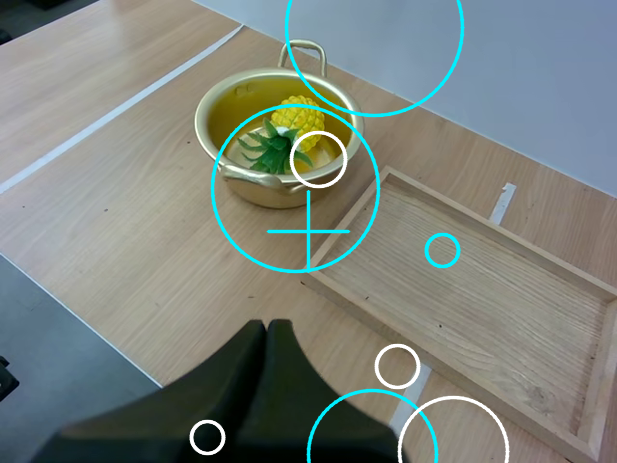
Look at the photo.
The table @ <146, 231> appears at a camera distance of 15 inches.
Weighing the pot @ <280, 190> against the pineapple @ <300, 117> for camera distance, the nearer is the pot.
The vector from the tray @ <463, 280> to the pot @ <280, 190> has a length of 8 inches.
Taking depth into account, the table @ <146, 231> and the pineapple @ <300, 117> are 8 inches apart.
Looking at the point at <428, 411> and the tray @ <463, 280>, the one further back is the tray @ <463, 280>.
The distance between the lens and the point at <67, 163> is 16 inches.
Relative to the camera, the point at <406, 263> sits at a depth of 14 inches.
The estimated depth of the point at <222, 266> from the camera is 14 inches.
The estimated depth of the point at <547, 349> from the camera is 13 inches.
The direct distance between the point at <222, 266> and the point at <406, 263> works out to 7 inches.
